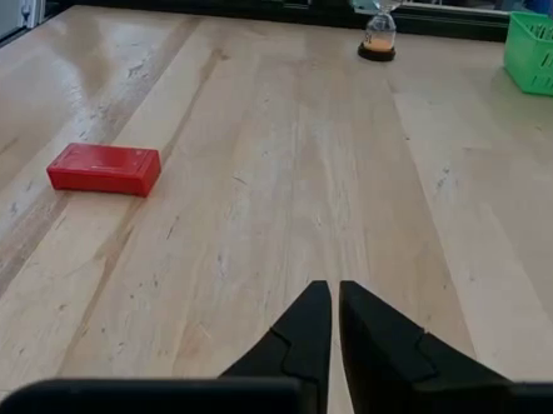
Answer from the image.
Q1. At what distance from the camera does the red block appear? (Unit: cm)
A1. 25.9

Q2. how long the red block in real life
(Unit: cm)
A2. 6.6

